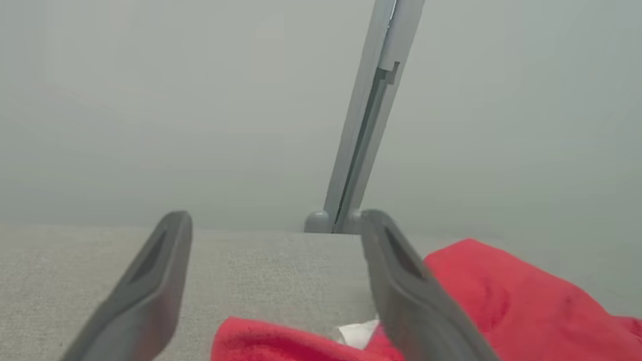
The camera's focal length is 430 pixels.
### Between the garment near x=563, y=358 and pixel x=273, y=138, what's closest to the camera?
The garment near x=563, y=358.

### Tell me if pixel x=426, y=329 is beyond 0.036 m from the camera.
Yes.

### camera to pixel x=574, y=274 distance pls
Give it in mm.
About 456 mm.

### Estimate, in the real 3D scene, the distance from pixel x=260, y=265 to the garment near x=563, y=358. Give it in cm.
About 21.1 cm.

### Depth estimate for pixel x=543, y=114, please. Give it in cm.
About 74.5 cm.

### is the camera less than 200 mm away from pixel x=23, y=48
No.

